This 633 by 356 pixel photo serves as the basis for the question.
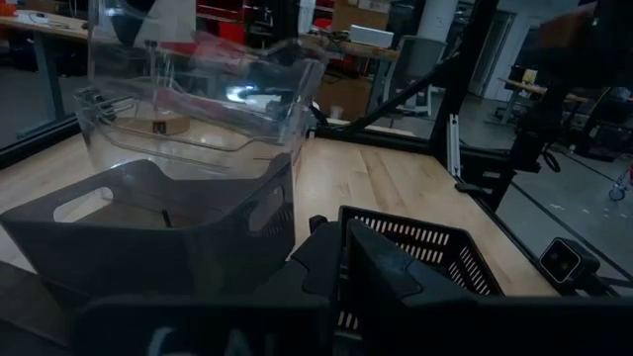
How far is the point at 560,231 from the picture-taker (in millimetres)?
2068

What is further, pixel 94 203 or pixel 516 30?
pixel 516 30

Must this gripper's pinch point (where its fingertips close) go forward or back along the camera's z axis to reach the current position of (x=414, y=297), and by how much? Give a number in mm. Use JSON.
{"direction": "back", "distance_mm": 51}

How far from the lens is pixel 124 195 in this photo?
32.7 cm

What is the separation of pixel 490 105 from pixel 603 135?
1.439 m

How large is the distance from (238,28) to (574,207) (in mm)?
2786

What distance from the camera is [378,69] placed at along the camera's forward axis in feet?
7.282

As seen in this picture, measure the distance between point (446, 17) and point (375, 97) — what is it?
244.8 cm

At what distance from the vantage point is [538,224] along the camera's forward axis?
210.1 cm

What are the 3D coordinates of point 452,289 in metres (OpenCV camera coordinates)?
(0.026, 0.021, 0.061)

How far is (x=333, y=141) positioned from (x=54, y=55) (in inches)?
106.23

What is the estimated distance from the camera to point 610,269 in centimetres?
181.2

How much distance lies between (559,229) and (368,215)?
231.8 centimetres

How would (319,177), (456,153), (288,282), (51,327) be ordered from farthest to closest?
(456,153) > (319,177) > (51,327) > (288,282)

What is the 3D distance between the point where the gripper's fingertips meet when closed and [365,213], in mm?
271

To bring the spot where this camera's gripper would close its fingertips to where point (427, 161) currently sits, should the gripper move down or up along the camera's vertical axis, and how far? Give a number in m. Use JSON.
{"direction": "up", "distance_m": 0.065}

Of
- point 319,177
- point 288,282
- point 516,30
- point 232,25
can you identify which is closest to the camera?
point 288,282

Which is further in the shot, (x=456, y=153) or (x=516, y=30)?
(x=516, y=30)

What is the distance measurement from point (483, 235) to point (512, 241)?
0.043 metres

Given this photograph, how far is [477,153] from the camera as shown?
2.394 ft

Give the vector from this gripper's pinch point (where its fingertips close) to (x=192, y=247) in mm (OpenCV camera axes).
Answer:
(-80, 18, 68)

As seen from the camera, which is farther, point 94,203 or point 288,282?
point 94,203

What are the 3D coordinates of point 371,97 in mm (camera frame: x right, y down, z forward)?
(357, -576, 2191)

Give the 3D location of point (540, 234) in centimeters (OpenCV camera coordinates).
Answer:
(139.4, 33.6, 199.8)

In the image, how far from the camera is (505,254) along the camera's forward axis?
0.442m

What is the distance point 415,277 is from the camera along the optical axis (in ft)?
0.217

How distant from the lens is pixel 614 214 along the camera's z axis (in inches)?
96.55
